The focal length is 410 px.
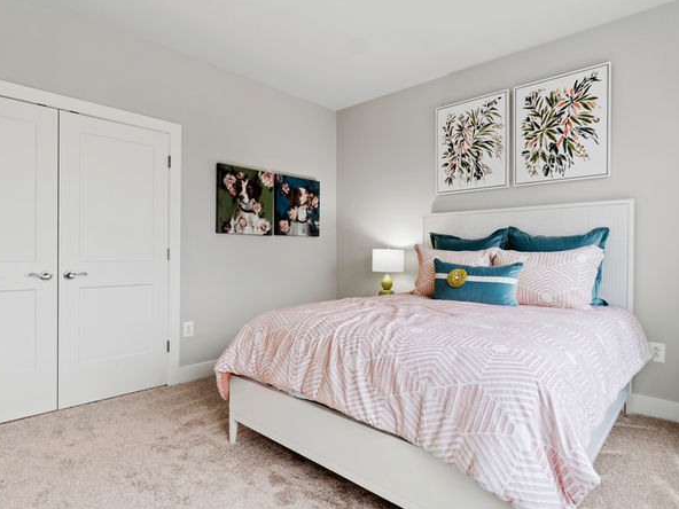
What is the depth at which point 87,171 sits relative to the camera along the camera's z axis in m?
2.63

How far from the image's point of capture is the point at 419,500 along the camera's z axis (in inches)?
54.5

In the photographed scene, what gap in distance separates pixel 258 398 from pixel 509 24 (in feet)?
9.22

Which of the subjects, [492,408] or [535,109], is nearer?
[492,408]

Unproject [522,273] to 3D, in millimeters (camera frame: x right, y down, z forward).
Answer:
(1104, 115, 2519)

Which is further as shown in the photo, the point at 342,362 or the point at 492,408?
the point at 342,362

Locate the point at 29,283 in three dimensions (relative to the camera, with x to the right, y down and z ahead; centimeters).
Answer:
(-187, 18, 241)

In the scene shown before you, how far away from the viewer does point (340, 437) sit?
1.62m

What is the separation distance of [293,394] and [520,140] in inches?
98.4

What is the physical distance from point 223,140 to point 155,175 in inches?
26.7

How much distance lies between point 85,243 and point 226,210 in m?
1.08

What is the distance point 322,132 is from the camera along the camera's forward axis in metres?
4.28

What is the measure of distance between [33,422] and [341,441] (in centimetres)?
193

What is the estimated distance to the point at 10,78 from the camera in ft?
7.68

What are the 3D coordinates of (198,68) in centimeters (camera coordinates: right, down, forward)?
(-112, -148, 323)

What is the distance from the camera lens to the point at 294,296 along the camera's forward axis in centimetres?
398

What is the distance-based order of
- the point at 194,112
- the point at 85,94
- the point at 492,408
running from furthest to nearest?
the point at 194,112 > the point at 85,94 > the point at 492,408

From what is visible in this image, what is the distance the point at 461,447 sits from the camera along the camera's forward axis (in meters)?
1.22

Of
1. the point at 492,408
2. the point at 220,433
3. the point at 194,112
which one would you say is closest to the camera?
the point at 492,408

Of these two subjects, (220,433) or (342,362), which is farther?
(220,433)

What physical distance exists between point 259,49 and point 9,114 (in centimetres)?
168

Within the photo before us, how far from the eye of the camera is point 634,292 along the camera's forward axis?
265 centimetres

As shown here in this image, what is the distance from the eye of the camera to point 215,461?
1926 millimetres
